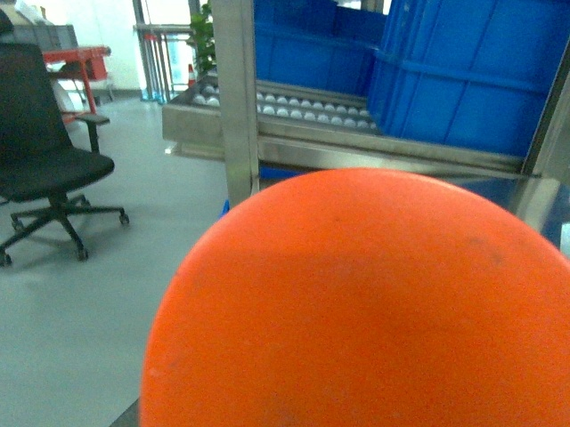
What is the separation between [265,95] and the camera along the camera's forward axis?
1086mm

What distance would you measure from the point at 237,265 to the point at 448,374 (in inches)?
1.58

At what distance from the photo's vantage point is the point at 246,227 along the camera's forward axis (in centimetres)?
7.4

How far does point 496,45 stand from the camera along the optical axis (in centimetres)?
69.5

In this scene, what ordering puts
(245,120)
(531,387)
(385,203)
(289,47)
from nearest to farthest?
(531,387), (385,203), (245,120), (289,47)

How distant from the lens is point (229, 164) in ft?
2.30

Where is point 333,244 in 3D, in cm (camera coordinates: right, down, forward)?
(0.8, 0.4, 6.8)

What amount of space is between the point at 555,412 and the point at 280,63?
1.21 m

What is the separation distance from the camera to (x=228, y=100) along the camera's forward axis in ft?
2.11

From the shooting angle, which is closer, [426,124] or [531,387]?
[531,387]

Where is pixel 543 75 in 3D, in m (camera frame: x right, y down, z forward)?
(0.507, -0.294, 0.711)

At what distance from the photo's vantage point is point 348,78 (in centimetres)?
117.5

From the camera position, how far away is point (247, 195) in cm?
73.4

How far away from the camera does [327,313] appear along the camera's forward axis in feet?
0.20

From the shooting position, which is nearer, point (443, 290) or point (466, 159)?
point (443, 290)

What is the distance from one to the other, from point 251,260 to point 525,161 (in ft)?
2.82

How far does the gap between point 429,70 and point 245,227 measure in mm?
761

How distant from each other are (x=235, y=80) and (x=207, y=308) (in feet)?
2.06

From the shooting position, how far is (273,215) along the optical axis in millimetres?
75

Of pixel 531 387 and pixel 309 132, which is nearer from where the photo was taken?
pixel 531 387

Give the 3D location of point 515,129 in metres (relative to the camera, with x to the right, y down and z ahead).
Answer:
(0.486, -0.200, 0.770)

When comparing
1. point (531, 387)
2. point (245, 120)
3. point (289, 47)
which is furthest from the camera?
point (289, 47)
